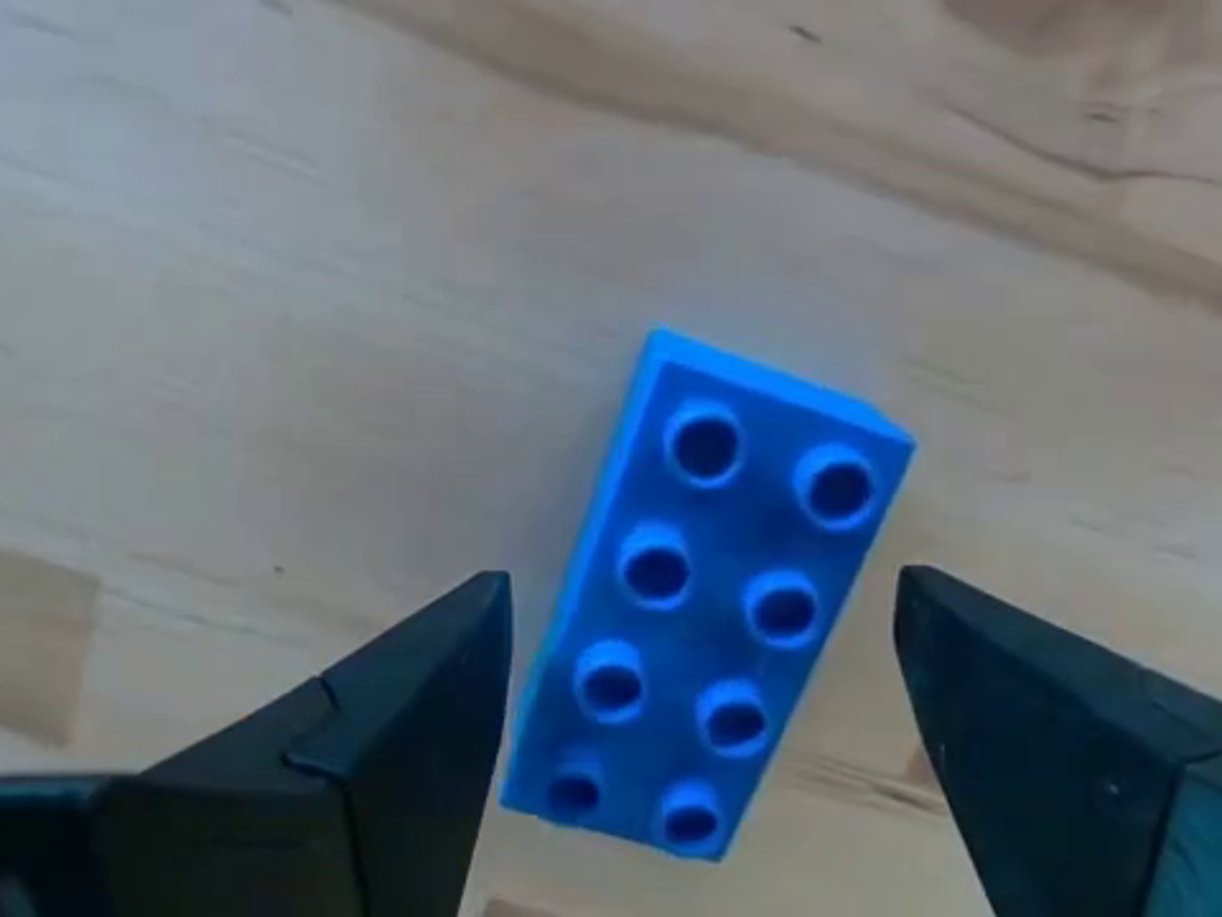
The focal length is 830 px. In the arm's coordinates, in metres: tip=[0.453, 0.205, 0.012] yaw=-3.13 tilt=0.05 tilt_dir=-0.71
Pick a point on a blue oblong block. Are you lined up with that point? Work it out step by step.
Blue oblong block: at (757, 462)
Where the gripper would land: (714, 603)
Offset right in the image ≈ 0.003 m
Offset up in the image ≈ 0.023 m
Image right, in the arm's axes = (cos(yaw), sin(yaw)) = (cos(-3.13), sin(-3.13)) = (-1.000, -0.012)
Image up, in the arm's axes = (-sin(yaw), cos(yaw)) = (0.012, -1.000)
Move = offset right * image right + offset up * image up = 0.003 * (-1.000, -0.012) + 0.023 * (0.012, -1.000) = (-0.003, -0.023) m
Target = tip + move = (0.453, 0.205) + (-0.003, -0.023) = (0.450, 0.182) m
Length of the move = sqrt((-0.003)^2 + (-0.023)^2) = 0.023 m
Lined up (within 0.02 m)? 0.023 >= 0.02, so no
